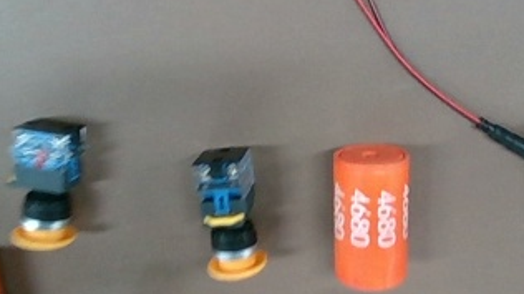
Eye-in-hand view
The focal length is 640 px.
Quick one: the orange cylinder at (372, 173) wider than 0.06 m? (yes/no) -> No
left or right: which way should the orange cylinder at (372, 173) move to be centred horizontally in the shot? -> Left
